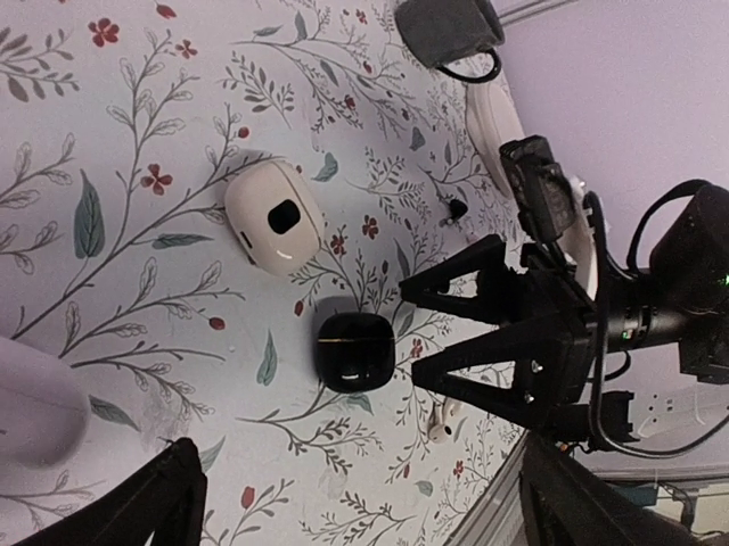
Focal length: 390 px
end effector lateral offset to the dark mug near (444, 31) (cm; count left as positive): -8
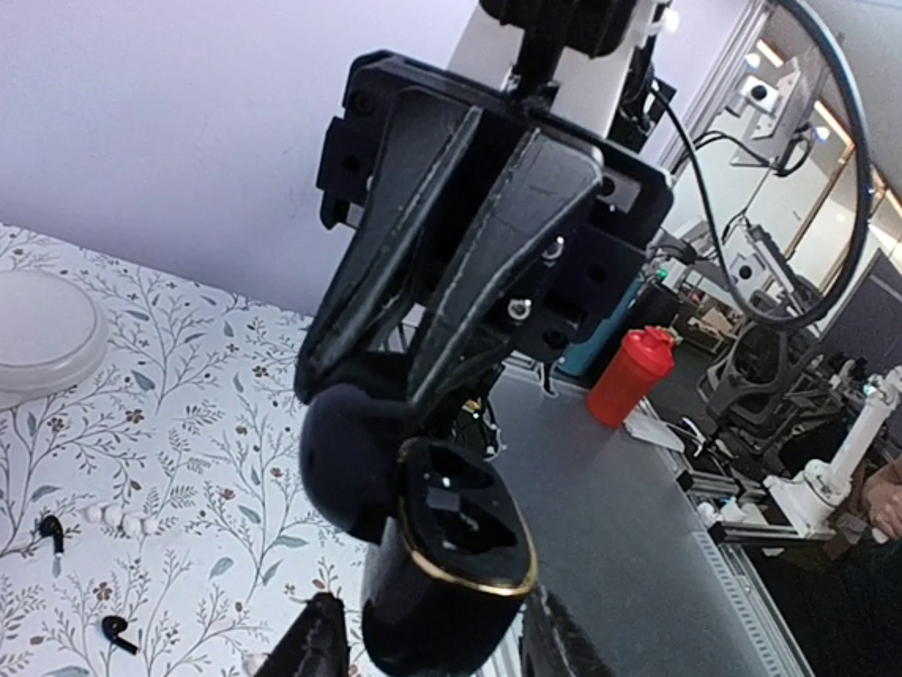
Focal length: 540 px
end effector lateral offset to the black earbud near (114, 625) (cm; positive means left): 21
